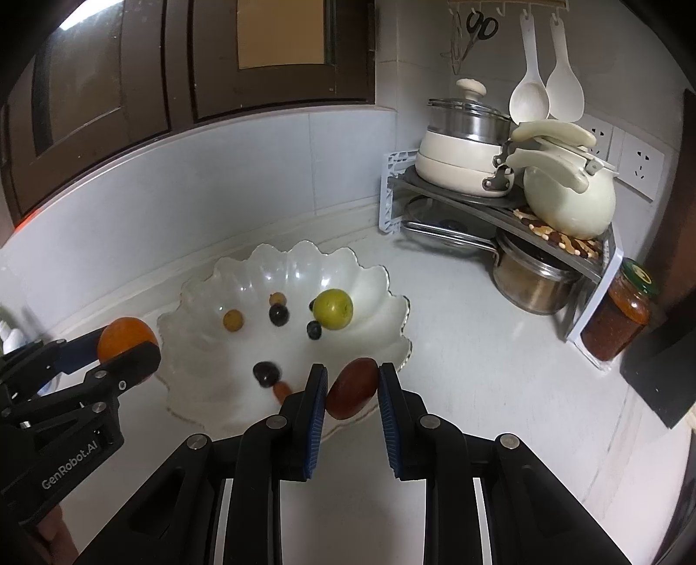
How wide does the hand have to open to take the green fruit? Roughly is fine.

2 inches

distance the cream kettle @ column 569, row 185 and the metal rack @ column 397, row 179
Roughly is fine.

11 inches

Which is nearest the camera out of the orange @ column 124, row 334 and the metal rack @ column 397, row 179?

The orange

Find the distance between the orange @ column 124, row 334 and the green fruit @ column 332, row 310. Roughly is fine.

9 inches

